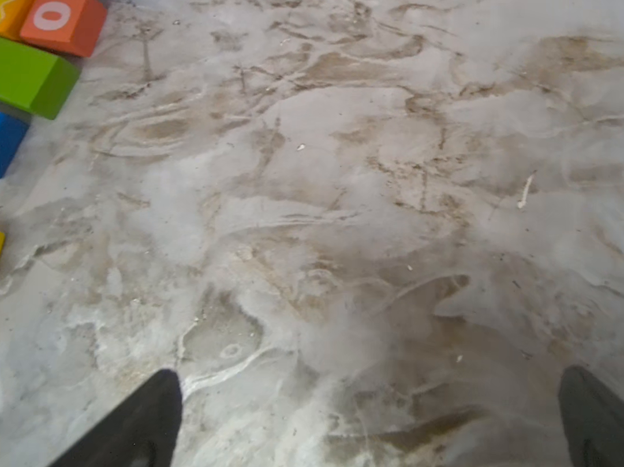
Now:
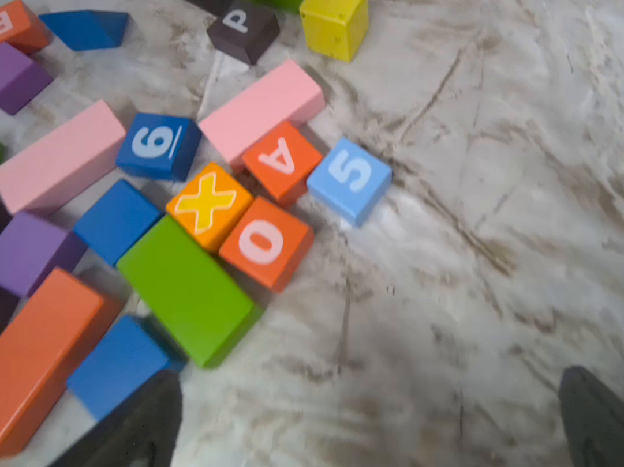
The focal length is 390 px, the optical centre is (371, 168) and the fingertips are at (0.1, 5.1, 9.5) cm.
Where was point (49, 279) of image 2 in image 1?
out of view
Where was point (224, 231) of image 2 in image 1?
[18, 19]
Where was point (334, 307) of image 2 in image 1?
[135, 49]
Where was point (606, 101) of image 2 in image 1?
out of view
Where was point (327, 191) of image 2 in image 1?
out of view
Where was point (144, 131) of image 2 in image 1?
out of view
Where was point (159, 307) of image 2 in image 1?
out of view
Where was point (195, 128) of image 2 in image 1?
out of view
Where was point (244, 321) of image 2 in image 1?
[55, 70]
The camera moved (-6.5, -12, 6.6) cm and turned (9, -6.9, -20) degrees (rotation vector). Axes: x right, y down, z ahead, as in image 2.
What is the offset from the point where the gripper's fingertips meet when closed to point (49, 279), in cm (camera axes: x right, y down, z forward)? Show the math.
Match in image 1: out of view, so can't triangulate
Estimated depth ≈ 16.6 cm
Right of the camera ≈ -13.7 cm
Down from the camera ≈ 4.4 cm
From the fingertips = (right, down, depth) - fingertips = (-13.7, 4.4, 16.6) - (0.1, 5.1, 9.5) = (-13.8, -0.7, 7.1) cm
Between the fingers? no
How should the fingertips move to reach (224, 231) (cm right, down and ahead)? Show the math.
Match in image 1: (18, 19)
Lens distortion: small
Without the rotation = (18, 19) rotated by (-9, 6.9, 20) degrees = (163, 7)
Parallax in y = 7 - 231 = -224 px
Pixels from centre = 7 - 168 = -161 px
Depth = (focal length · move down - pixels from centre · move ahead) / parallax = (390 · (-12) - (-161) · 6.6) / (-224) = (-4680 - (-1062.6)) / (-224) = -3617.4 / (-224) = 16.1 cm
Right of the camera = (x - centre x) · depth / focal length = (224 - 371) · 16.1 / 390 = -6.1 cm
Down from the camera = (y - centre y) · depth / focal length = (231 - 168) · 16.1 / 390 = 2.6 cm
From the fingertips = (right, down, depth) - fingertips = (-6.1, 2.6, 16.1) - (0.1, 5.1, 9.5) = (-6.2, -2.5, 6.6) cm
Between the fingers? no
